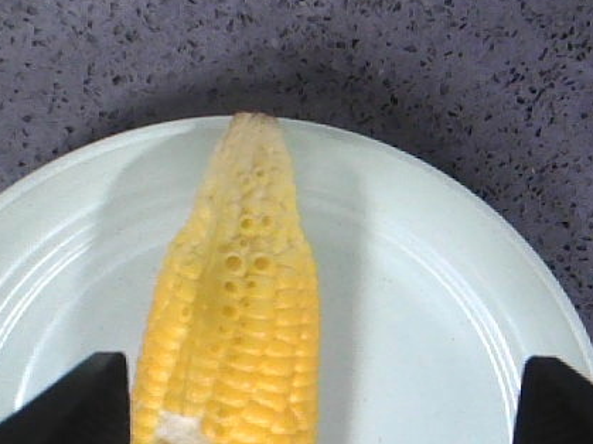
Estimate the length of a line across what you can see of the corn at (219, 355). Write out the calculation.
Real size: about 3.8 cm
Edge pixels: (143, 349), (318, 365)
Apparent size = sqrt((318 - 143)^2 + (365 - 349)^2) = 176 px
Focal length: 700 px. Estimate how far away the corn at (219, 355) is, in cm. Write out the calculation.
Distance from the camera = focal length * real size / apparent size = 700 * 3.8 / 176 = 15.1 cm
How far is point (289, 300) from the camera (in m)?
0.144
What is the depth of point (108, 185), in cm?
18.0
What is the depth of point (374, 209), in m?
0.174
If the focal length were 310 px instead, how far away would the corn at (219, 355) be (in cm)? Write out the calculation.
Distance from the camera = focal length * real size / apparent size = 310 * 3.8 / 176 = 6.7 cm
